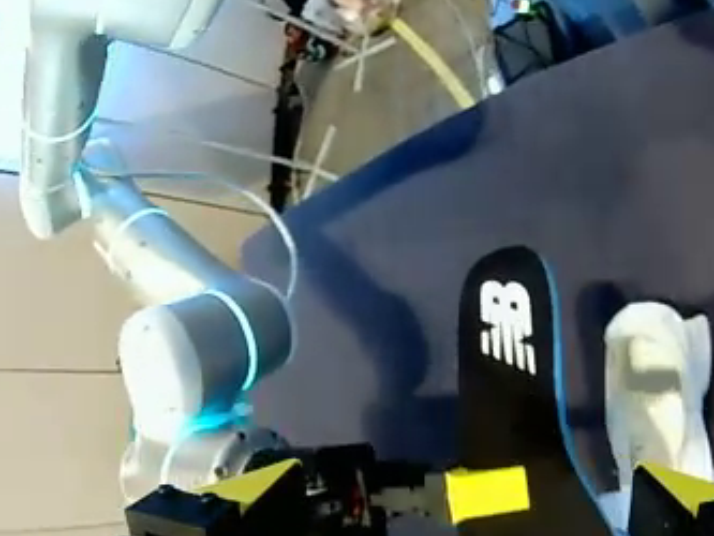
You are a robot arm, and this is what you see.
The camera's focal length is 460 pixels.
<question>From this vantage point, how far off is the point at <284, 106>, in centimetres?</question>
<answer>259.1cm</answer>
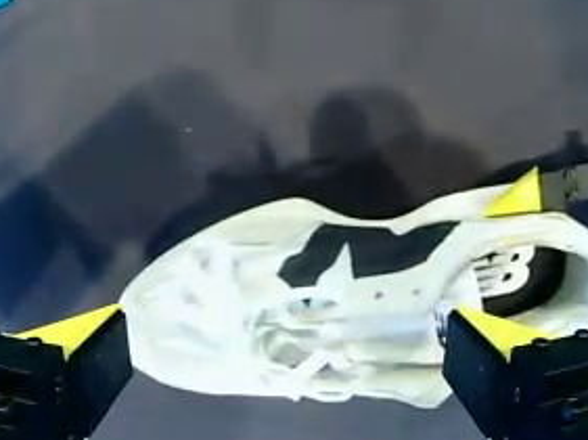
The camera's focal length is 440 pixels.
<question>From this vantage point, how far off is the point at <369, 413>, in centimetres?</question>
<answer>30.7cm</answer>
